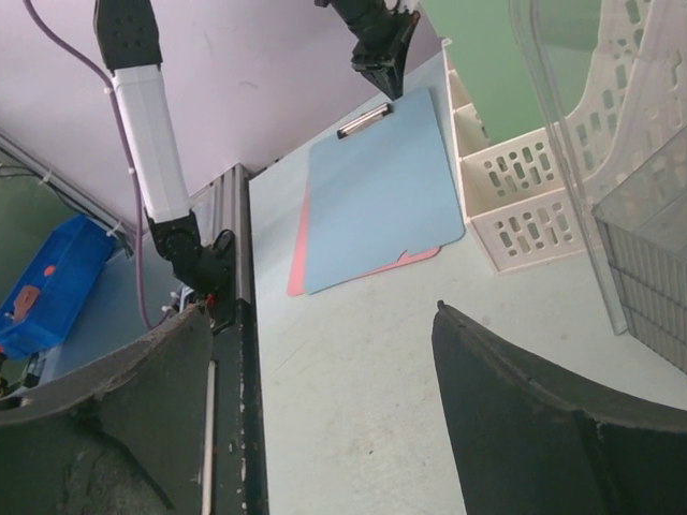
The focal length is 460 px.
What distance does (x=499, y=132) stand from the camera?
486mm

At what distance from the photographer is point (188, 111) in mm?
847

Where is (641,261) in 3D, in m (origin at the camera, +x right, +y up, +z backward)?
(0.169, -0.002, -0.267)

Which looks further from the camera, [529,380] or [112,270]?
[112,270]

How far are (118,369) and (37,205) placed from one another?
2.30 m

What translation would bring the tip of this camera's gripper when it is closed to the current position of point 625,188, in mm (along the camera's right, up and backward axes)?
(166, 56, -116)

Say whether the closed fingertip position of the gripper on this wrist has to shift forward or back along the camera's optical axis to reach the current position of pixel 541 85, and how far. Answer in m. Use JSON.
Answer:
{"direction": "forward", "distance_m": 0.064}

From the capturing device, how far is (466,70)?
1.391 ft

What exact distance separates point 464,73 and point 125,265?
787 millimetres

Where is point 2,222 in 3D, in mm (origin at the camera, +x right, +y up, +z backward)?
(-1459, 149, -1907)

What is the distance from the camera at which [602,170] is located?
0.25m

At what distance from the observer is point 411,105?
721 millimetres

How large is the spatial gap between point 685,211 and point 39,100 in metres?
0.92

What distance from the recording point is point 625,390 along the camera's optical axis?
353mm

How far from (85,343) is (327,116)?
0.63 meters

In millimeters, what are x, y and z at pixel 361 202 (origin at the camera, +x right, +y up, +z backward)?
(24, 77, -648)

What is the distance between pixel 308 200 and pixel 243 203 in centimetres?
16.4

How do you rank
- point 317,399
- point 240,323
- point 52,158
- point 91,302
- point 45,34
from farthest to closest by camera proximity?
point 91,302
point 52,158
point 45,34
point 240,323
point 317,399

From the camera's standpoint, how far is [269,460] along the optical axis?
484 mm

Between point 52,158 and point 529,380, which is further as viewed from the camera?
point 52,158

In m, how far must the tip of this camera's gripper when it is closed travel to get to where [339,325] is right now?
0.40

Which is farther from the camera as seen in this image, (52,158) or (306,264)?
(52,158)

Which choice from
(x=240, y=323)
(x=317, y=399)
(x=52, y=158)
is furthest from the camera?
(x=52, y=158)

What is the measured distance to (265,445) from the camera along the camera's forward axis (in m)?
0.50

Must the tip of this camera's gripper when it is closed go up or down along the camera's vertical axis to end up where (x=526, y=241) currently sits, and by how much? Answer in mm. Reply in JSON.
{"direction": "up", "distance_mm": 31}

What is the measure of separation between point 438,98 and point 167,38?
455mm

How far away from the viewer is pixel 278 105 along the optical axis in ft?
2.85
